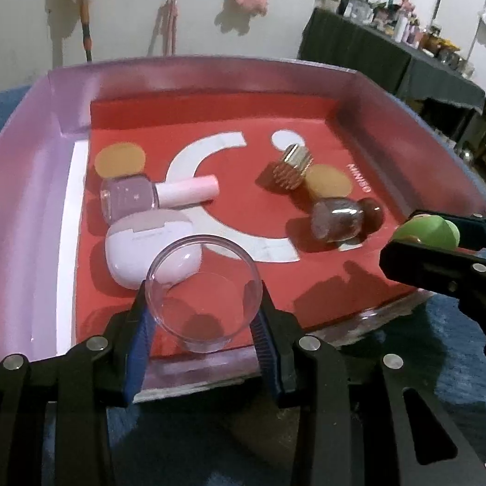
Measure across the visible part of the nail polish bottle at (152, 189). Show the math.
Actual span ≈ 7.7 cm
Edge pixels: (100, 203), (213, 175)
Span in the image = sqrt((213 - 100)^2 + (203 - 175)^2) = 116 px
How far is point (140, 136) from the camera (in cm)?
24.3
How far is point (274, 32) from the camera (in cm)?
125.2
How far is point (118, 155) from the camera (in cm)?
20.0
